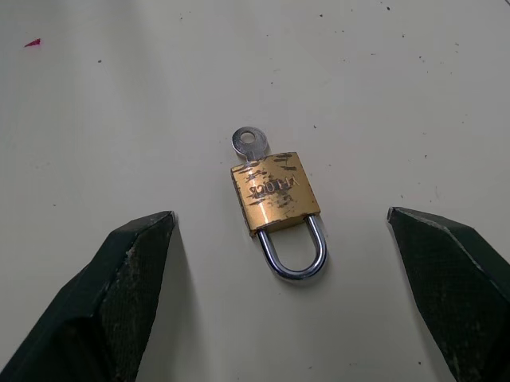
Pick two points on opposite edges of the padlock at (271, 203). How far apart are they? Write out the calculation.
Physical size ≈ 2.3 cm
Edge pixels: (244, 215), (310, 188)
Apparent size = √((310 − 244)² + (215 − 188)²) = 71 px
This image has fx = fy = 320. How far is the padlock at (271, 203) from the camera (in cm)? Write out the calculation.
Depth = focal length × physical size / apparent size = 320 × 2.3 / 71 = 10.4 cm
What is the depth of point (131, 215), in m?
0.10
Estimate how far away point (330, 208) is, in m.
0.11
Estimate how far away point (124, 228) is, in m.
0.08
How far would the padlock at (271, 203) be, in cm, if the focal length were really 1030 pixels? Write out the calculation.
Depth = focal length × physical size / apparent size = 1030 × 2.3 / 71 = 33.4 cm
